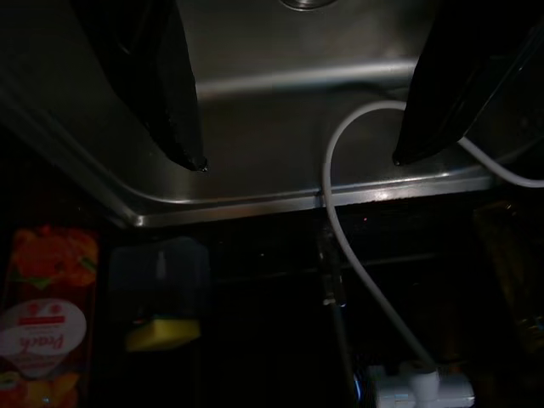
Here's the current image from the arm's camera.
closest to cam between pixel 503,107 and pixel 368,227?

Looks like pixel 503,107.

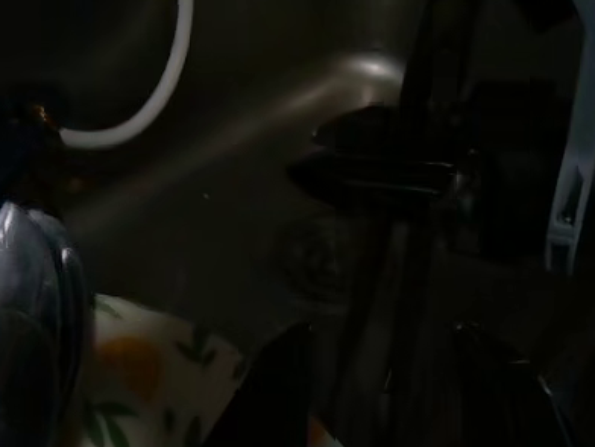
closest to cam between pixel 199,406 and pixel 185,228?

Looks like pixel 199,406.

